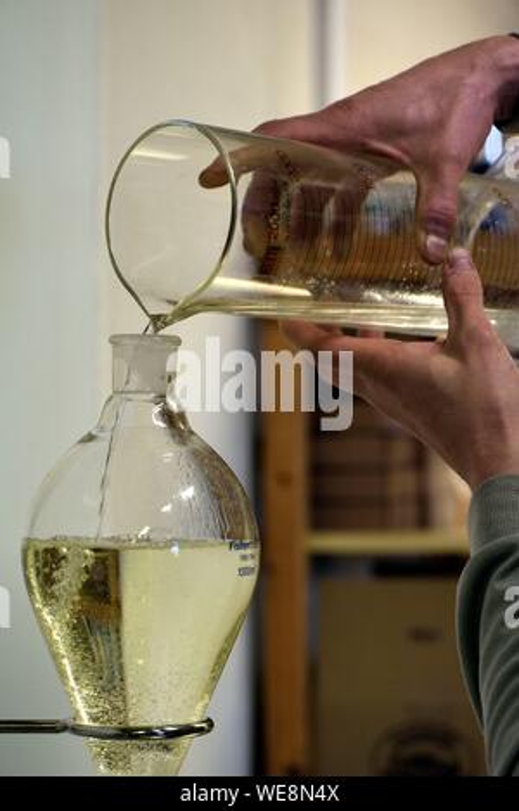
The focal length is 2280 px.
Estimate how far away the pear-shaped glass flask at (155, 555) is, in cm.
110.1
